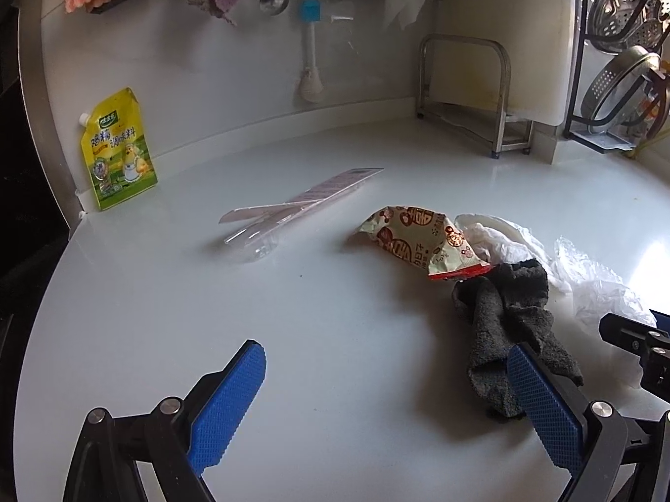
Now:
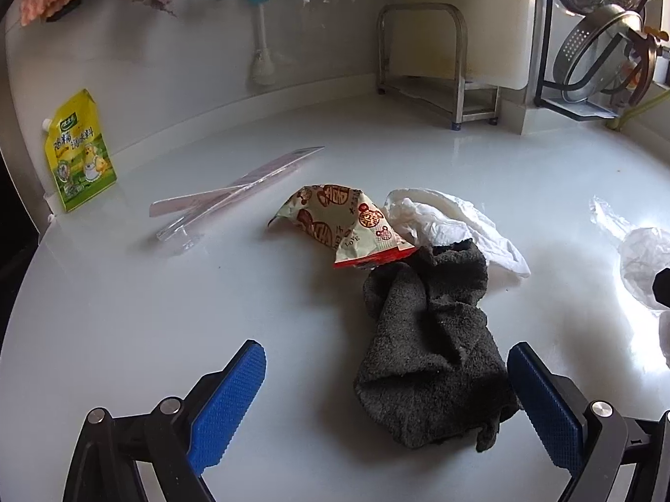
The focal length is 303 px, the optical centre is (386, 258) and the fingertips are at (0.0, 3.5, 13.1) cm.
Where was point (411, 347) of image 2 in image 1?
[502, 340]
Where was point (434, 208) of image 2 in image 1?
[500, 232]
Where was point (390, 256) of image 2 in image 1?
[476, 271]
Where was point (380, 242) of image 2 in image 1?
[465, 259]
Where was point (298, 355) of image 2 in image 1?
[393, 353]
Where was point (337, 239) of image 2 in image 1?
[420, 255]
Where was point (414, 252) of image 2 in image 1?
[492, 268]
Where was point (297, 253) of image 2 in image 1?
[378, 265]
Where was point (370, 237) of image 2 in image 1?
[457, 255]
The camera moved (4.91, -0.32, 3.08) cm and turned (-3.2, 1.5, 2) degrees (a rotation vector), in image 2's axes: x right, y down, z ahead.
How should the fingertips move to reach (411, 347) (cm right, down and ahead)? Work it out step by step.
Same point in image 1: (502, 340)
Lens distortion: too large to triangulate
Depth by eye ≈ 11.6 cm
Right of the camera = (x - centre x) · depth / focal length = (411 - 386) · 11.6 / 303 = 1.0 cm
Down from the camera = (y - centre y) · depth / focal length = (347 - 258) · 11.6 / 303 = 3.4 cm
From the fingertips = (right, down, depth) - fingertips = (1.0, 3.4, 11.6) - (0.0, 3.5, 13.1) = (1.0, -0.1, -1.5) cm
Is that point where the fingertips would close? yes
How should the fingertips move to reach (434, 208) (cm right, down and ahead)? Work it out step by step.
Same point in image 1: (500, 232)
Lens distortion: too large to triangulate
Depth by eye ≈ 18.8 cm
Right of the camera = (x - centre x) · depth / focal length = (434 - 386) · 18.8 / 303 = 3.0 cm
Down from the camera = (y - centre y) · depth / focal length = (208 - 258) · 18.8 / 303 = -3.1 cm
From the fingertips = (right, down, depth) - fingertips = (3.0, -3.1, 18.8) - (0.0, 3.5, 13.1) = (3.0, -6.6, 5.7) cm
Is that point where the fingertips would close? no
